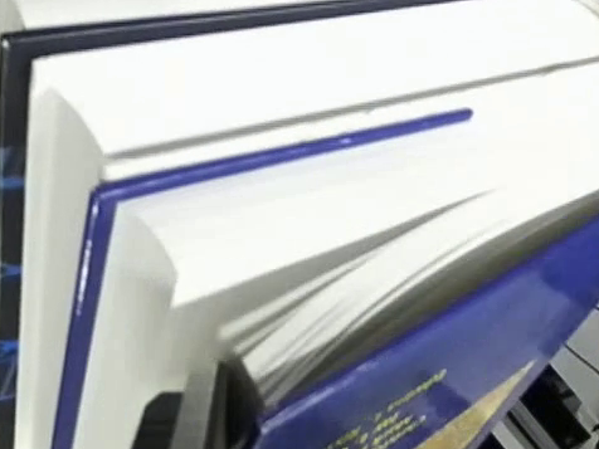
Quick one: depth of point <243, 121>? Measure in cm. 19.2 centimetres
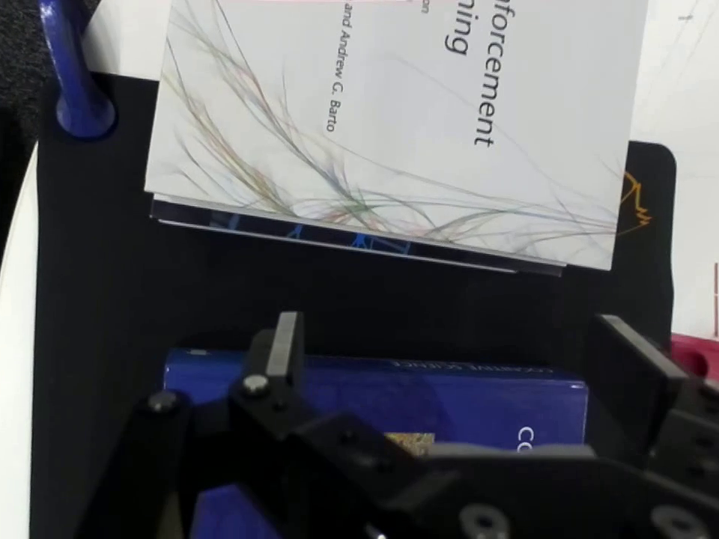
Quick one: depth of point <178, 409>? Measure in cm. 10.4 centimetres
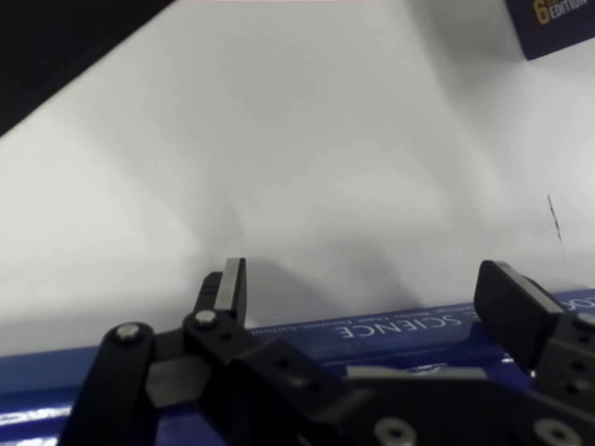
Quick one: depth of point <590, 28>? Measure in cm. 16.8 centimetres
